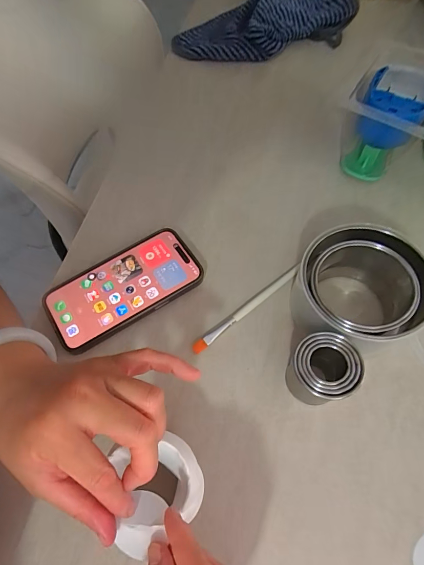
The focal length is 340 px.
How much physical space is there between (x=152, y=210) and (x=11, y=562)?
369 millimetres

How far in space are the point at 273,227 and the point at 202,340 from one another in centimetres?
16.4

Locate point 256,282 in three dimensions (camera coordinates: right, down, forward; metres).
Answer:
(0.046, 0.004, 0.371)

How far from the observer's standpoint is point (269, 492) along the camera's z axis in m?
0.27

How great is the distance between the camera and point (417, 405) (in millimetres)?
310

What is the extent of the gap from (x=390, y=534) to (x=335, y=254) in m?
0.24

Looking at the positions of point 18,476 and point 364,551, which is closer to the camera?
point 18,476

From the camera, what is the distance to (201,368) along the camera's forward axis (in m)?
0.32

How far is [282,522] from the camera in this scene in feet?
0.85

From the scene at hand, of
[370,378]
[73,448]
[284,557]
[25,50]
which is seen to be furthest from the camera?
[25,50]

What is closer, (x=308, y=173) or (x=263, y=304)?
(x=263, y=304)

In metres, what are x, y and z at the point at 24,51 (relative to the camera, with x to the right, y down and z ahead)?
(-0.512, -0.611, 0.991)

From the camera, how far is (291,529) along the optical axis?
25.7 centimetres

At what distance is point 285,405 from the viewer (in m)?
0.31

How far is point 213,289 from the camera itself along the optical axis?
36.8cm

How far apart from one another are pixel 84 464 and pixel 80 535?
125 millimetres

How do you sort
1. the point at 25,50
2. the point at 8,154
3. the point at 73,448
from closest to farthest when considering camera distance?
the point at 73,448, the point at 8,154, the point at 25,50

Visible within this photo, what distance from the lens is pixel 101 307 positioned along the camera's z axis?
1.134 feet

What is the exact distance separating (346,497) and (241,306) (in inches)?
7.55

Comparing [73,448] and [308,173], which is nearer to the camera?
[73,448]

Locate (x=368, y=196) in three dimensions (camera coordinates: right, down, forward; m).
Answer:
(0.178, -0.093, 0.424)

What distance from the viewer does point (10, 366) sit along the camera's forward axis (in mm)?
236

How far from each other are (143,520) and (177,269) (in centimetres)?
23.0
